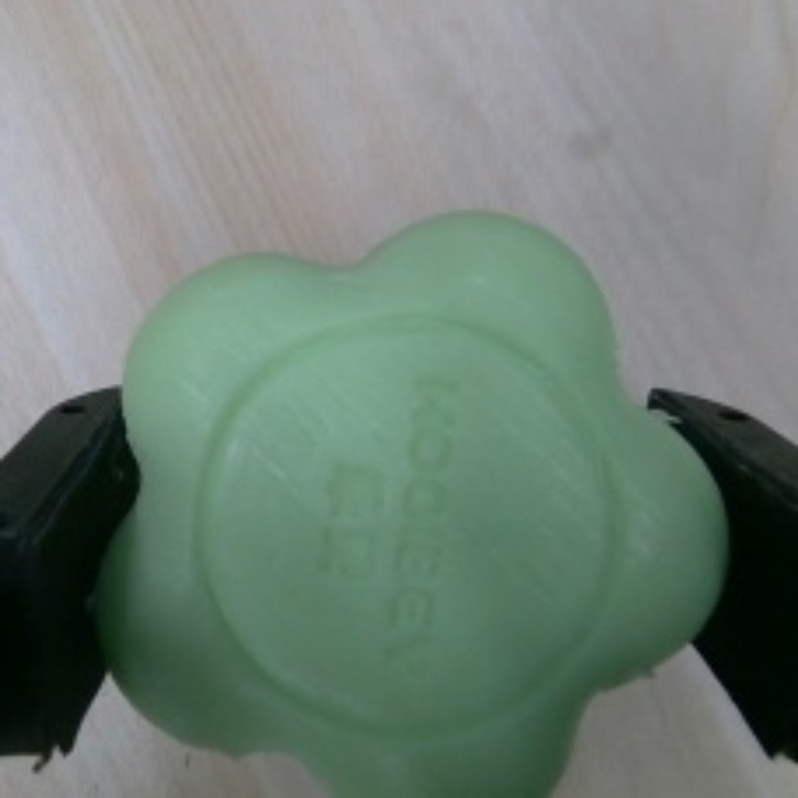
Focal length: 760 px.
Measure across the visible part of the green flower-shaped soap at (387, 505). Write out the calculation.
Real size ≈ 5.7 cm
Edge pixels: (138, 505), (719, 505)
Apparent size = 719 − 138 = 581 px
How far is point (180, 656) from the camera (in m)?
0.072
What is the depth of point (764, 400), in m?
0.144
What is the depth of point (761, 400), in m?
0.144
